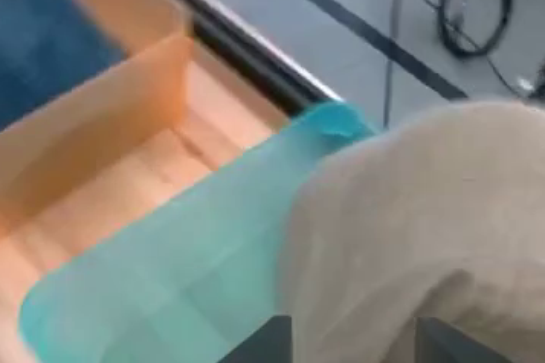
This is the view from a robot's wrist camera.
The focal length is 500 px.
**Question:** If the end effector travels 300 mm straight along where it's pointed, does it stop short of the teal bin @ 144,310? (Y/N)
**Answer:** N

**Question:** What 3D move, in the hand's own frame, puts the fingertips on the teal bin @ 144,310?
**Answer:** Left by 101 mm, down by 65 mm and forward by 139 mm

